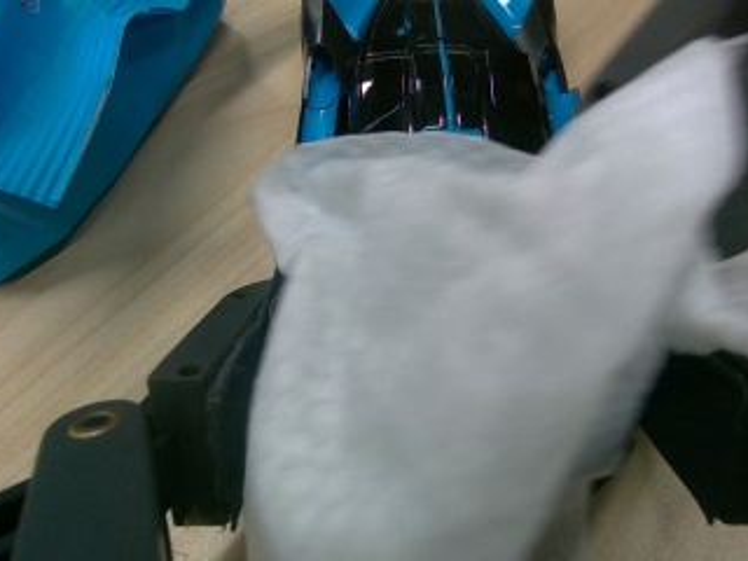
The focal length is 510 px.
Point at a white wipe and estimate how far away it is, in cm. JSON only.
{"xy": [501, 274], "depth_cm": 6.5}
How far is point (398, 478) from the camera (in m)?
0.064
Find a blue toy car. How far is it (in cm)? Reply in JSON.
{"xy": [419, 64], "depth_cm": 10.4}
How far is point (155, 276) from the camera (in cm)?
11.7
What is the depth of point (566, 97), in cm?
11.5
